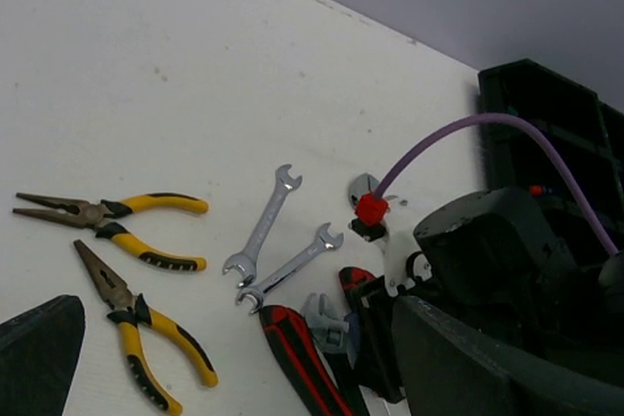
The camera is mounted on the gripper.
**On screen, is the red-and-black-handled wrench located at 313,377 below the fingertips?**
Yes.

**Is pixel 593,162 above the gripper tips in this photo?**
Yes.

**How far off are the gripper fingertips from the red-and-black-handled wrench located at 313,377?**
~12.8in.

